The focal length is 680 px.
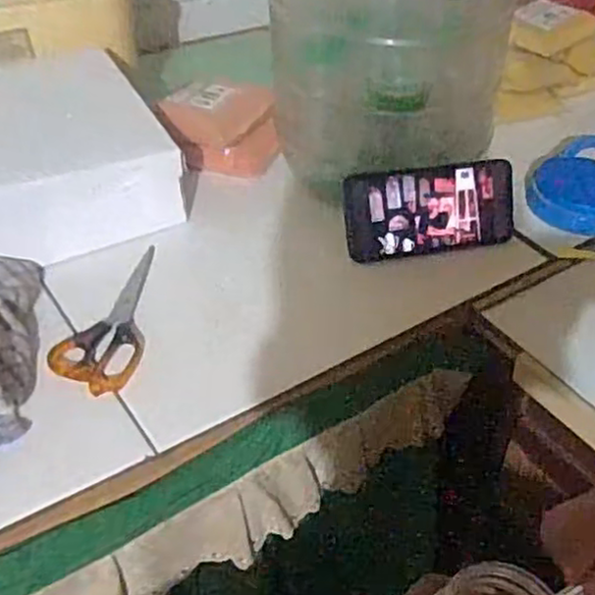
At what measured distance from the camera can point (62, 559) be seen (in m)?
0.462

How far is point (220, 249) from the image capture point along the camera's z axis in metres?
0.654

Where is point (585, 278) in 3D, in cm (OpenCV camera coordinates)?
(27.3, -1.7, 61.1)

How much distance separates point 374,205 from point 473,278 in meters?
0.112

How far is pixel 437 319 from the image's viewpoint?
0.566 metres

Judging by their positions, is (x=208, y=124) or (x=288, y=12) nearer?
(x=288, y=12)

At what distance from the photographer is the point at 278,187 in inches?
28.45

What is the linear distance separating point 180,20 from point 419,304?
61.6 centimetres

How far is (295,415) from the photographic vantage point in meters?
0.532

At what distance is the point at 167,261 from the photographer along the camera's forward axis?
0.637 metres

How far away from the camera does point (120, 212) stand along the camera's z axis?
0.642 metres

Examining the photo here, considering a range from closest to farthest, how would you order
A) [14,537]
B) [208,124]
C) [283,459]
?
[14,537], [283,459], [208,124]

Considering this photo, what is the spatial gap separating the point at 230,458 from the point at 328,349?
11.8 cm

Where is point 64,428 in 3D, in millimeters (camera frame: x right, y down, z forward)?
(-162, 97, 503)

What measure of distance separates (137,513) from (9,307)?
0.638ft

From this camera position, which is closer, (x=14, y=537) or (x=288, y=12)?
(x=14, y=537)

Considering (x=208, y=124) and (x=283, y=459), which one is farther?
(x=208, y=124)

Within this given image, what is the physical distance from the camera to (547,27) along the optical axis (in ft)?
2.625

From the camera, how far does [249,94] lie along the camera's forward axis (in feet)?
2.389

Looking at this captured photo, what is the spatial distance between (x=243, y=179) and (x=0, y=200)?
0.236 metres

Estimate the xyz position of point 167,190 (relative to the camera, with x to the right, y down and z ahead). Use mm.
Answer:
(-112, -91, 655)

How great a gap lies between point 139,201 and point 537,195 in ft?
1.279

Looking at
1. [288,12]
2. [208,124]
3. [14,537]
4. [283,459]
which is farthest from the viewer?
[208,124]
